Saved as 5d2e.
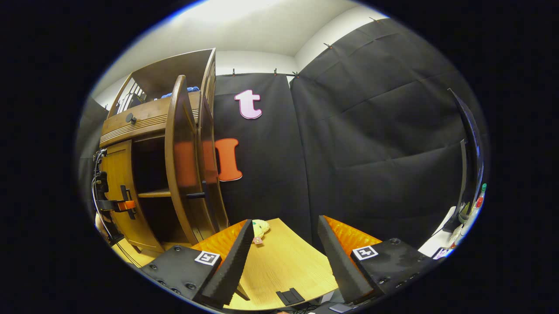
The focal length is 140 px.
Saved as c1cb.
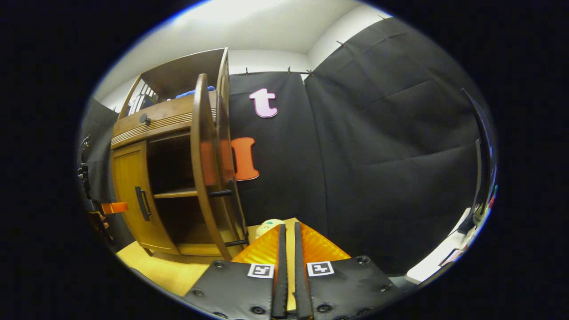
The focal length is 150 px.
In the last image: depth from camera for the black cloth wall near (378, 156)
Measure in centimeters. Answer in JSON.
{"value_cm": 62.2}

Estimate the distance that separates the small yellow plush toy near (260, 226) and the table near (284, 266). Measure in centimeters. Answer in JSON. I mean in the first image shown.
{"value_cm": 37.4}

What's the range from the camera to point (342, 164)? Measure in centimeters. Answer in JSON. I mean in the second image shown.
{"value_cm": 89.3}

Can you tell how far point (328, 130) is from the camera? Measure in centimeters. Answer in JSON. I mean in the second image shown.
{"value_cm": 101.9}

